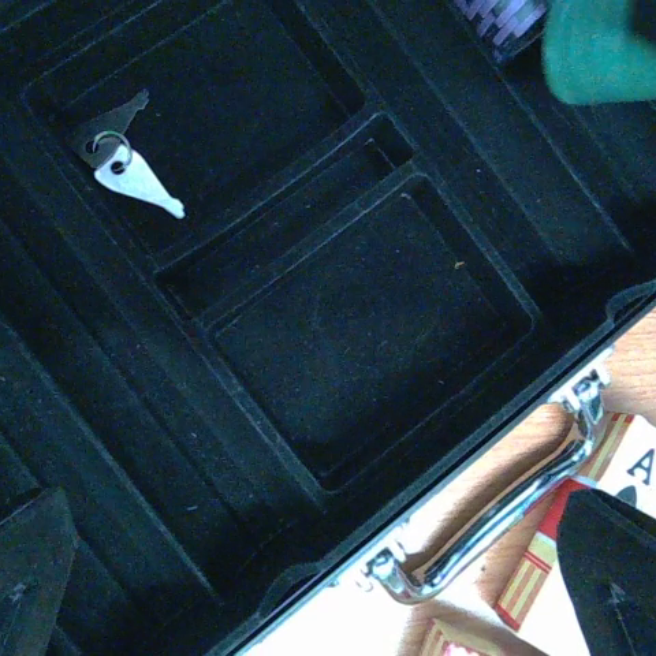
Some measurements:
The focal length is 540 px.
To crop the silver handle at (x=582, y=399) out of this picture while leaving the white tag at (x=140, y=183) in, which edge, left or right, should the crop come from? right
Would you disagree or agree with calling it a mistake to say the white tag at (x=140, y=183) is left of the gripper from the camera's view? disagree
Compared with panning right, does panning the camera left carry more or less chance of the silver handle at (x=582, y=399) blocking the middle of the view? less
